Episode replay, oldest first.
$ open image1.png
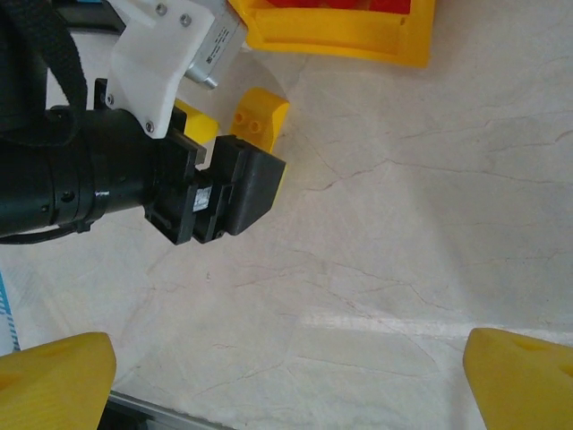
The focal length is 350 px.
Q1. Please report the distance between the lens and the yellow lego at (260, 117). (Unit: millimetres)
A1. 259 millimetres.

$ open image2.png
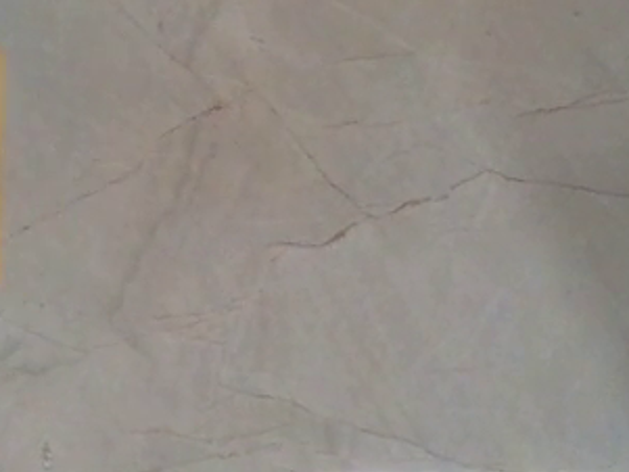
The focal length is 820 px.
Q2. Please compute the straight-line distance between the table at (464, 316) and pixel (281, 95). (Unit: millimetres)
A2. 82 millimetres.

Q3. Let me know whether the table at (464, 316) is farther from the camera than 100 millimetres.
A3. Yes.

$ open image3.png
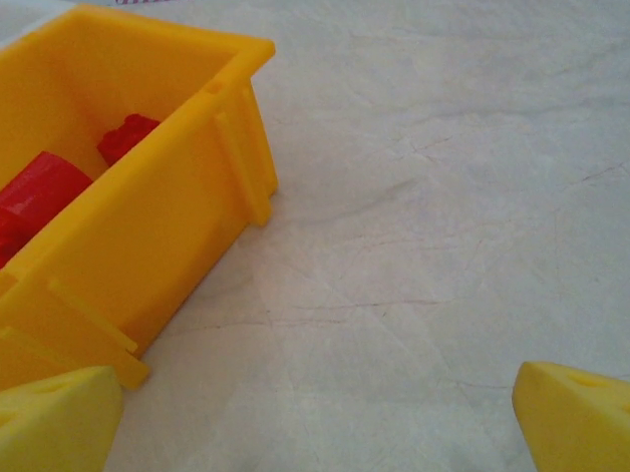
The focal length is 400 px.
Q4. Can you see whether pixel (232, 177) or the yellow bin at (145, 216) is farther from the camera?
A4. Pixel (232, 177).

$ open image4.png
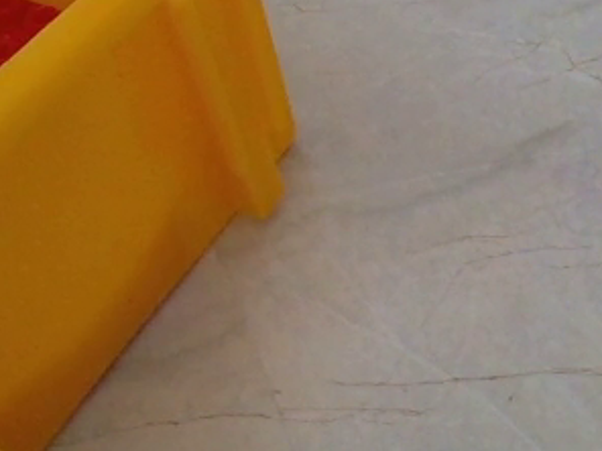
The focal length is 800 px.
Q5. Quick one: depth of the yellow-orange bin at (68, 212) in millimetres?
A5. 145 millimetres.

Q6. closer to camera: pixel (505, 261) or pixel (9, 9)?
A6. Pixel (505, 261).

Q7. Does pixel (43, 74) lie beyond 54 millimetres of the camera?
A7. Yes.

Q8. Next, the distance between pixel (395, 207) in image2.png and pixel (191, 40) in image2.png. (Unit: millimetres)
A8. 81 millimetres.

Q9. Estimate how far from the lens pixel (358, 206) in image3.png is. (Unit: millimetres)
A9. 200 millimetres.

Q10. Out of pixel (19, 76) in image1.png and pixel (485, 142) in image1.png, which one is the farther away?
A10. Pixel (485, 142) in image1.png.

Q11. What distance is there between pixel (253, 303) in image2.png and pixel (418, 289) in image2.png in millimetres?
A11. 55 millimetres.

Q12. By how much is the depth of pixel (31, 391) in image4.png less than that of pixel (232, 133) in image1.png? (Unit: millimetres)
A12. 116 millimetres.

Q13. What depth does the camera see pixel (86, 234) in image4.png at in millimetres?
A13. 152 millimetres.

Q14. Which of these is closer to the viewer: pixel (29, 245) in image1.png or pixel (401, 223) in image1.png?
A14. Pixel (401, 223) in image1.png.

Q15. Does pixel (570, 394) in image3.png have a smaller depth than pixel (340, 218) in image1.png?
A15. Yes.

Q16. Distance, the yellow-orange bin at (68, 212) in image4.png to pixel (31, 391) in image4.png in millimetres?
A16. 38 millimetres.

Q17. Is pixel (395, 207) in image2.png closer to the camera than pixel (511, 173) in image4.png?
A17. No.

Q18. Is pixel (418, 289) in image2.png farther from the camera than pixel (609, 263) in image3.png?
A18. Yes.

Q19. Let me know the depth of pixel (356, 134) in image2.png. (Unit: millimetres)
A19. 232 millimetres.

